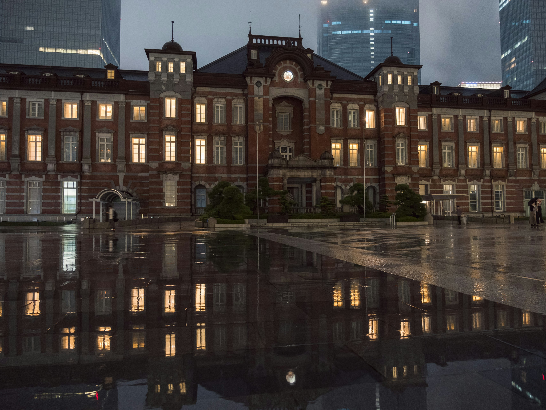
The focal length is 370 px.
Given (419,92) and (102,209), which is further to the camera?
(419,92)

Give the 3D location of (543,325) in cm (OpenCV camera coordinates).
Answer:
(287, 128, 383)

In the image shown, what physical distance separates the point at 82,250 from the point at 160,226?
19167 mm

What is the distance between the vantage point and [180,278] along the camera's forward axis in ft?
22.5

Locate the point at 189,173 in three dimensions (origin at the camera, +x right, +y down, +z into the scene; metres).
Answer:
(-9.24, -3.52, 40.85)

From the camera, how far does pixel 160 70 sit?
40415mm

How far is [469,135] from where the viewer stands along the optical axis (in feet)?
154

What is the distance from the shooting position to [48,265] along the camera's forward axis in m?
8.57

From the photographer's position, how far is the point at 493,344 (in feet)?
10.8

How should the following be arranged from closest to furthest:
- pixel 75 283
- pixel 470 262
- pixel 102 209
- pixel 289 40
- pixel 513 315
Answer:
pixel 513 315 < pixel 75 283 < pixel 470 262 < pixel 102 209 < pixel 289 40

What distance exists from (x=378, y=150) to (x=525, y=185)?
20.9 m

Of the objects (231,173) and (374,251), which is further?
(231,173)

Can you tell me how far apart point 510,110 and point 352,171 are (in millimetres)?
23101

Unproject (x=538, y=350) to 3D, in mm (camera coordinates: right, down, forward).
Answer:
(2307, 1262, 3142)

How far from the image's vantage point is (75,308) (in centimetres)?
477

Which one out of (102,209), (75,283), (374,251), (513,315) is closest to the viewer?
(513,315)

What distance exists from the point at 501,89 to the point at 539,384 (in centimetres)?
5780

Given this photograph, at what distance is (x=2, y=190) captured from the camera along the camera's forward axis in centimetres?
3916

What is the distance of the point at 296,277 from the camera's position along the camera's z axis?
22.3ft

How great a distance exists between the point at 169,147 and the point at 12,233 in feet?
66.4

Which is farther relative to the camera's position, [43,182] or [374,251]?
[43,182]

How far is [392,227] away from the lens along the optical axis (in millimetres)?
28793

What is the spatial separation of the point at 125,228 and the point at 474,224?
29642 mm
